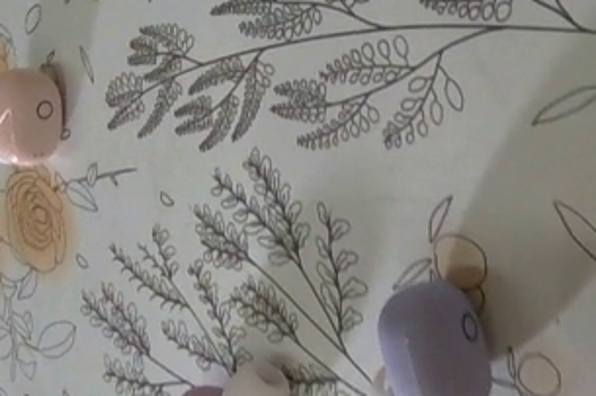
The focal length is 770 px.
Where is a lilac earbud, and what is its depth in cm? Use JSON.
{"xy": [434, 354], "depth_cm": 10.8}
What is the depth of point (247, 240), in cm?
14.4
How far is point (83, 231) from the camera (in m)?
0.176
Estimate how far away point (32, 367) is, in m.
0.201
